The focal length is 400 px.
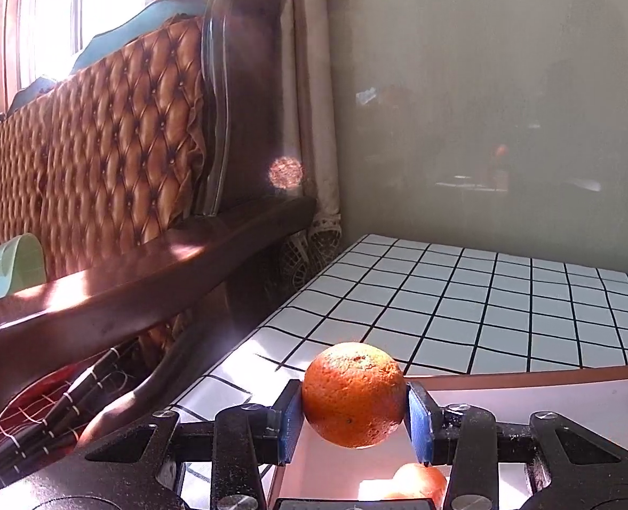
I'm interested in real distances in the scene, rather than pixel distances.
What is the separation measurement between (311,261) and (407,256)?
0.174 m

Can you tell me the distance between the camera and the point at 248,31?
0.457 m

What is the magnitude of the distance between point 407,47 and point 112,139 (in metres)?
0.444

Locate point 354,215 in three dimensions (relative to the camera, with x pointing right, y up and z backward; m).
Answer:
(0.062, 0.062, -0.621)

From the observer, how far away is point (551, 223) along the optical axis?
1.551 ft

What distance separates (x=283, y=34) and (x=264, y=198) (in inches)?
9.48

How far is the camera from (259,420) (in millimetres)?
100

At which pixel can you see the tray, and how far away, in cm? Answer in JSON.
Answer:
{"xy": [595, 373], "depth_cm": 19.3}

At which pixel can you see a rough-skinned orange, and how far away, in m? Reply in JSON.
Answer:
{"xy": [354, 395], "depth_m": 0.124}

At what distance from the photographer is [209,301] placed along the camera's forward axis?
1.534 feet

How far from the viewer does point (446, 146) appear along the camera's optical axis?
516 mm

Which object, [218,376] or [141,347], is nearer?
[218,376]

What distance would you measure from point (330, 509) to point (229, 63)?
48.6cm

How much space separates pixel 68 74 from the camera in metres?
0.681

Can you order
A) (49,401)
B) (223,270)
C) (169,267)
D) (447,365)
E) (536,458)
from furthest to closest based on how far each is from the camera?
(49,401) → (223,270) → (169,267) → (447,365) → (536,458)

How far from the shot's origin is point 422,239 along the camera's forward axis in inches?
22.73

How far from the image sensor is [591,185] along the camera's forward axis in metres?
0.428

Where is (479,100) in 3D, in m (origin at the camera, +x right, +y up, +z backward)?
(0.213, 0.211, -0.471)

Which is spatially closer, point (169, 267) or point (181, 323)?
point (169, 267)
